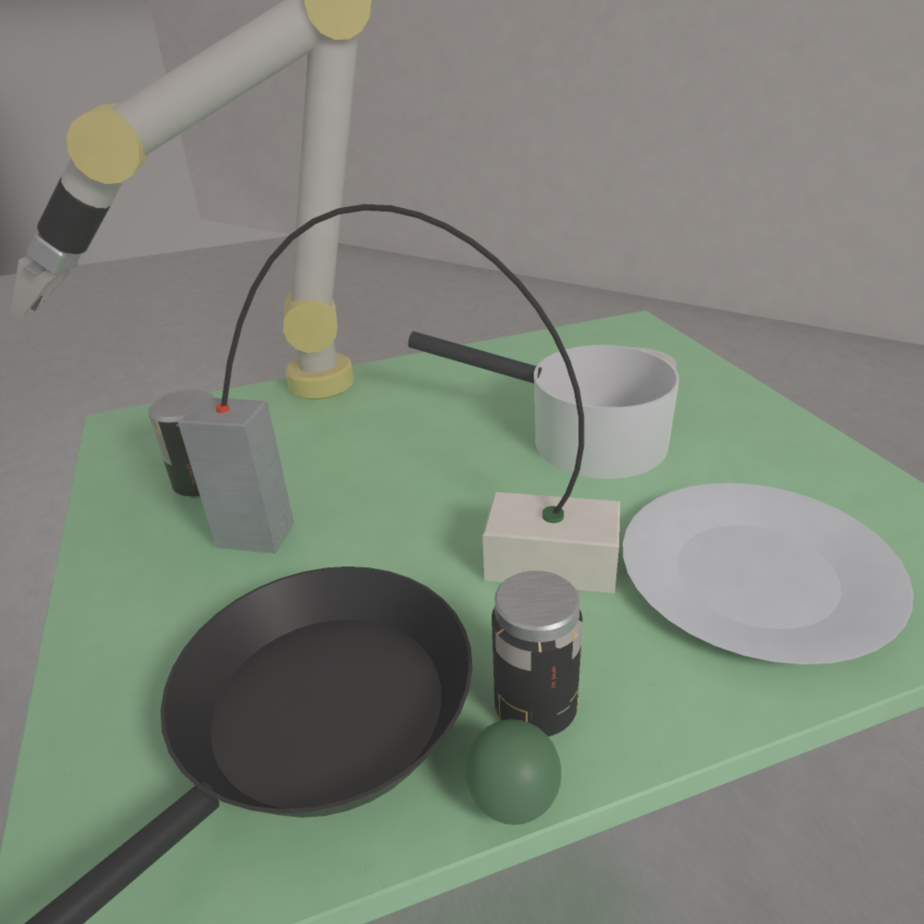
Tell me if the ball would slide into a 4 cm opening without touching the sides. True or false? false
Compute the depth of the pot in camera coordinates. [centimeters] 95.7
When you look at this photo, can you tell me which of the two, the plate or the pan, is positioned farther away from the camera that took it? plate
